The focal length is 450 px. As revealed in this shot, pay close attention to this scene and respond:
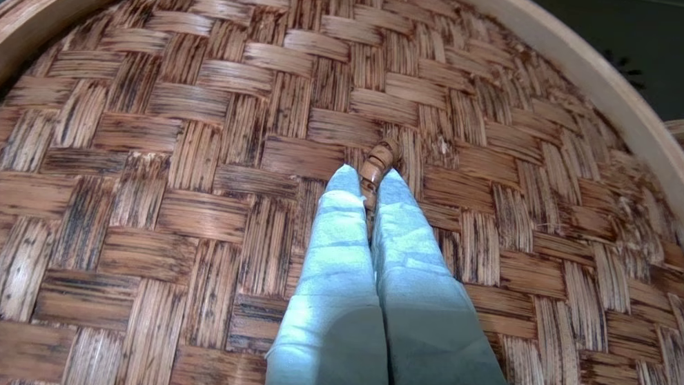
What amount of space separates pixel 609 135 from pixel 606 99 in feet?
0.05

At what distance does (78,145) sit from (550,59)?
0.575ft

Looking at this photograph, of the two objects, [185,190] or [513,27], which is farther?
[513,27]

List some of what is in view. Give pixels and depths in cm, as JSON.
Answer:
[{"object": "bamboo steamer lid", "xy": [174, 176], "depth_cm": 13.3}]

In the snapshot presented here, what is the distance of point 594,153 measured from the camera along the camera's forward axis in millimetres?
165

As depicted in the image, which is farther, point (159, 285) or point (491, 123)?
point (491, 123)

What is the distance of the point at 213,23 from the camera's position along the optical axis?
0.547 ft

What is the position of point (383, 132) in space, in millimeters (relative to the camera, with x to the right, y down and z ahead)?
(14, -20, 154)

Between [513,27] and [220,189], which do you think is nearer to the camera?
[220,189]

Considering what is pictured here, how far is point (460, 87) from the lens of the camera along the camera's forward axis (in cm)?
17.1

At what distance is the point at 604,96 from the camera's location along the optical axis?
0.17 meters

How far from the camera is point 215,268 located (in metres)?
0.12

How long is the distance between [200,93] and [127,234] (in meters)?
0.05

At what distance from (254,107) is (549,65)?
4.63 inches

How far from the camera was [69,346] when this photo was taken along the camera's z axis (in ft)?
0.37

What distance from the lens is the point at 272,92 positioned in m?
0.16

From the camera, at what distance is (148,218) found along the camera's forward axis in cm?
12.6

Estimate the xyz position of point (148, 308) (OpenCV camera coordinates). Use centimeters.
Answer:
(-5.2, 3.1, 11.8)
